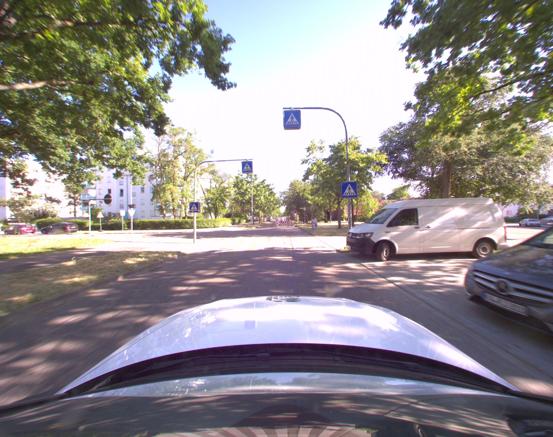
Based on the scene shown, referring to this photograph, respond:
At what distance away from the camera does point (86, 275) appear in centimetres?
568

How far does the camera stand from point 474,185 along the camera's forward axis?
2124 centimetres

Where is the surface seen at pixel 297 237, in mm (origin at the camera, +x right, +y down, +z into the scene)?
(1334, 1541, 16223)

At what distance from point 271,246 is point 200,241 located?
716 cm

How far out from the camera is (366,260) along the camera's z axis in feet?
23.3

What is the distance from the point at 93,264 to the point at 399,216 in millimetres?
11293

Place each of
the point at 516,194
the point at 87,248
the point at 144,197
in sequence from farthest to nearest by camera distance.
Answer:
the point at 144,197 → the point at 516,194 → the point at 87,248

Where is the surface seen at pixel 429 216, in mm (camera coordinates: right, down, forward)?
(5153, -20, 7168)

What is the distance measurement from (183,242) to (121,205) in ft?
151

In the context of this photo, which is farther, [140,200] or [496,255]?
[140,200]

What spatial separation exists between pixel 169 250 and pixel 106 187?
5292 centimetres

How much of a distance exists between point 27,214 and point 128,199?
1674 centimetres

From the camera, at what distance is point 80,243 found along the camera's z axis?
12.9m

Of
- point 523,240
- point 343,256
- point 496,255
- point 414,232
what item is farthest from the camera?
point 343,256

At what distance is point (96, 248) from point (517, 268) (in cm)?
1624

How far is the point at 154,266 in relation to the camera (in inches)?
307

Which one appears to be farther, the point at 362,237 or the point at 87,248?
the point at 87,248

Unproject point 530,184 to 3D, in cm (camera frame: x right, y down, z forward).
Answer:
(2199, -285, 1821)

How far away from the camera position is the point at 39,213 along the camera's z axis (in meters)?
41.8

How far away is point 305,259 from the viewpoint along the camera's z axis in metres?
7.53

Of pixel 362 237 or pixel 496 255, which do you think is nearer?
pixel 496 255

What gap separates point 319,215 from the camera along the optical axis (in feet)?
160

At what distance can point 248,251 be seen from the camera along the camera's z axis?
958cm
